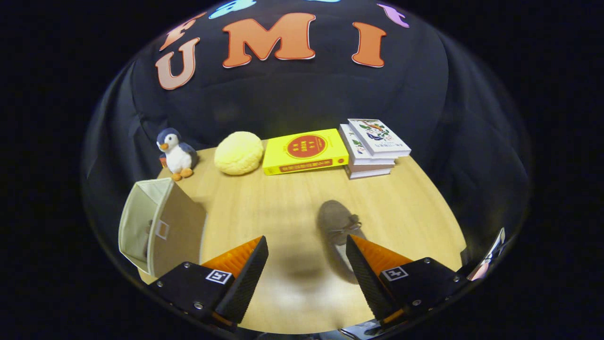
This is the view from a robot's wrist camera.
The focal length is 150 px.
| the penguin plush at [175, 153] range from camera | 41.6 centimeters |
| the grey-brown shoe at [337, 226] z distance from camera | 27.8 centimeters |
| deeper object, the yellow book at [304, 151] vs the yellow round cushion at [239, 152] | the yellow book |
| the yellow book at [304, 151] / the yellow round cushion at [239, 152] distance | 20.2 centimeters |
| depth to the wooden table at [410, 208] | 37.1 centimeters |
